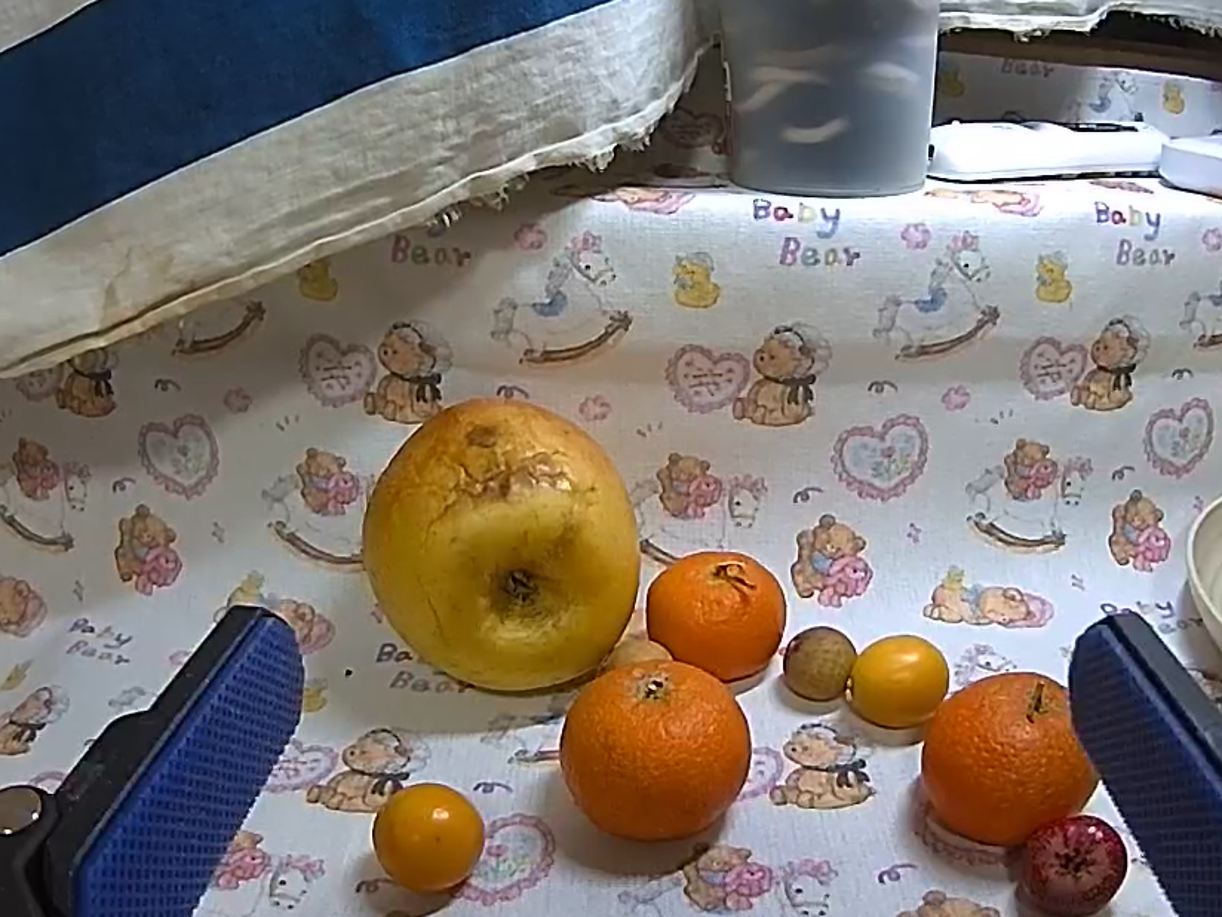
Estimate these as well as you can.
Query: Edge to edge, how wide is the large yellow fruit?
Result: 0.082 m
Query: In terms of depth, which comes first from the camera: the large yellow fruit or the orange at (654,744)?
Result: the orange
